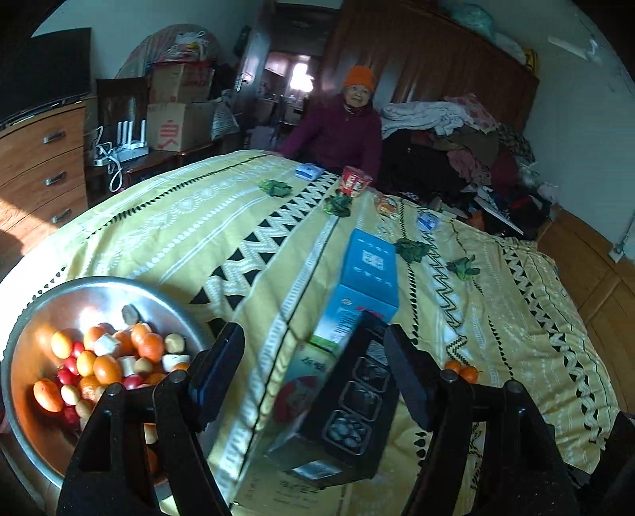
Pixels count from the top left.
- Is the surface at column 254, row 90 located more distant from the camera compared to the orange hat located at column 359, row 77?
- yes
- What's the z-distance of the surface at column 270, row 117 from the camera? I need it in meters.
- roughly 3.998 meters
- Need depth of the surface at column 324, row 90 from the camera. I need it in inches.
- roughly 65.7 inches
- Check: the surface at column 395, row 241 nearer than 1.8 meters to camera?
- yes
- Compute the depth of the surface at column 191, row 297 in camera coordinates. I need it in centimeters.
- roughly 36.4 centimeters
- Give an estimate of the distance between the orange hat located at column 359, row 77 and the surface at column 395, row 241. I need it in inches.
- roughly 39.7 inches
